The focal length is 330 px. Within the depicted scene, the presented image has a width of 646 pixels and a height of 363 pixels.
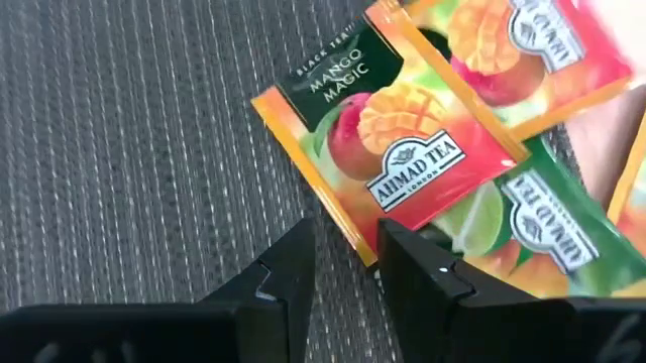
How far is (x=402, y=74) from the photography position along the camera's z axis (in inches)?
4.63

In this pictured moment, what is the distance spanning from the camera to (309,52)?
131 mm

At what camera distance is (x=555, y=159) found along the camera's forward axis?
108mm

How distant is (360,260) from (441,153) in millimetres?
47

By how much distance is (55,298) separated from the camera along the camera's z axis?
0.136 meters

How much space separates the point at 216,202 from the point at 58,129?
0.085m

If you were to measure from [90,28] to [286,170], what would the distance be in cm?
11.6

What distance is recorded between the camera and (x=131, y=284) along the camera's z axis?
0.132 meters

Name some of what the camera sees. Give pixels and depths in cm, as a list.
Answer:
- mango sachet [389,146]: 11.4 cm

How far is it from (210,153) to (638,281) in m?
0.151

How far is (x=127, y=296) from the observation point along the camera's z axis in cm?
13.1

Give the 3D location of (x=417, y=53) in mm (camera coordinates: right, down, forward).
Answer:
(35, -45, 118)

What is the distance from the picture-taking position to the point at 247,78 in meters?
0.134

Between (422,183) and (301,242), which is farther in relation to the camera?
(422,183)

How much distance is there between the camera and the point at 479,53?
0.117m

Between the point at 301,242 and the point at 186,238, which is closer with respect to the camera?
the point at 301,242

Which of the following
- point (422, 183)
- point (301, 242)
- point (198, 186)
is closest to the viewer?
point (301, 242)

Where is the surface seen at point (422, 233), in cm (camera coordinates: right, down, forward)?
(3.4, 1.9, 11.0)
